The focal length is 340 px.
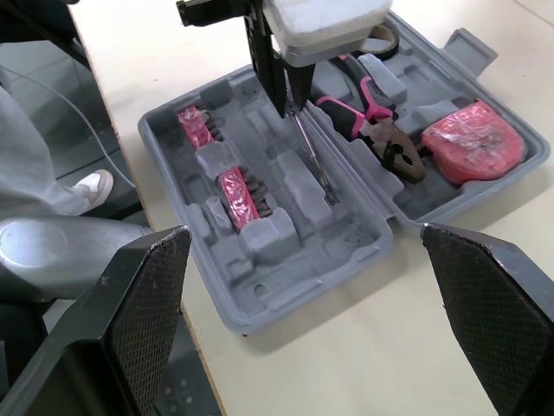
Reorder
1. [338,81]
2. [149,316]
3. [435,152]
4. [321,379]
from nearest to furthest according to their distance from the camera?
[149,316] < [321,379] < [435,152] < [338,81]

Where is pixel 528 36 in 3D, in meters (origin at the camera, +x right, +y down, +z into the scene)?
(0.227, -0.154, 0.291)

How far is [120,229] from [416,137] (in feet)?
1.138

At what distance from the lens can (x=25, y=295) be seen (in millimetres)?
336

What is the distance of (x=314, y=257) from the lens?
22.1cm

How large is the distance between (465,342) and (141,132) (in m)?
0.270

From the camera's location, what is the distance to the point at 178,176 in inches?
10.65

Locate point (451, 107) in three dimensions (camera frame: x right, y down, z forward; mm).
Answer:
(136, -79, 254)

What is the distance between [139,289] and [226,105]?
0.255 metres

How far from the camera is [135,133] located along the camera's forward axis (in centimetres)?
30.2

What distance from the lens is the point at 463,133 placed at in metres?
0.235

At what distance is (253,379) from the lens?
7.94 inches

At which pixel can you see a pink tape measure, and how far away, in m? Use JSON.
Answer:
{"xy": [472, 143], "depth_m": 0.229}

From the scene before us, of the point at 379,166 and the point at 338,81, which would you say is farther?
the point at 338,81

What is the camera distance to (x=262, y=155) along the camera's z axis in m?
0.267

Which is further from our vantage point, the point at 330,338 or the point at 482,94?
the point at 482,94

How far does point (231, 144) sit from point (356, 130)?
100mm

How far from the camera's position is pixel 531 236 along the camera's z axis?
213mm
